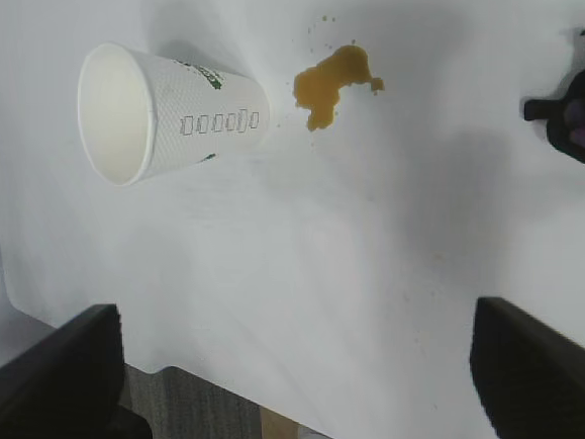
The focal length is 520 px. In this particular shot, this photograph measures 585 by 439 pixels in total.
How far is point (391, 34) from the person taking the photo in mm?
315

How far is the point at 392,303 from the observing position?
343 mm

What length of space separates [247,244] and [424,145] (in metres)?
0.173

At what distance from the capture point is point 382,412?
1.183 feet

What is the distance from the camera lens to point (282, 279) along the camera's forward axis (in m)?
0.403

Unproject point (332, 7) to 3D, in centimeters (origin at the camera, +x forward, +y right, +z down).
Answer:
(33.8, 2.6, -13.9)

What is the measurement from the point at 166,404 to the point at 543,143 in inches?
72.70

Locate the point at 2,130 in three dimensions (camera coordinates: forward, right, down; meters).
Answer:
(0.683, -0.382, -0.117)

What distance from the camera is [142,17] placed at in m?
0.465

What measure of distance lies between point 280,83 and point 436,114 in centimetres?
12.3

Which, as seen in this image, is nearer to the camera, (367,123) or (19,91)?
(367,123)

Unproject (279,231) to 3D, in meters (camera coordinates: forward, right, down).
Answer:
(0.398, -0.010, 0.009)

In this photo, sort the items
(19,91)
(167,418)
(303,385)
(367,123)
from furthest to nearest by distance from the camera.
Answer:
(167,418), (19,91), (303,385), (367,123)

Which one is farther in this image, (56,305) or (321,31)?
(56,305)

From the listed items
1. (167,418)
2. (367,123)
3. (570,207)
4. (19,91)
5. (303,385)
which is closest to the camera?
(570,207)

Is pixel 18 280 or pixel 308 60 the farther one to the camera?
pixel 18 280

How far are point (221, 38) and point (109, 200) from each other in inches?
9.05

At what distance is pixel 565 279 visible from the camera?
0.275m

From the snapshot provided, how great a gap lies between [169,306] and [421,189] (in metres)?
0.292

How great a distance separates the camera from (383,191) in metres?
0.335

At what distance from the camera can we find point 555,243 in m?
0.275

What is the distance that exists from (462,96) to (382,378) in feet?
0.628

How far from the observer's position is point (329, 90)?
350 millimetres
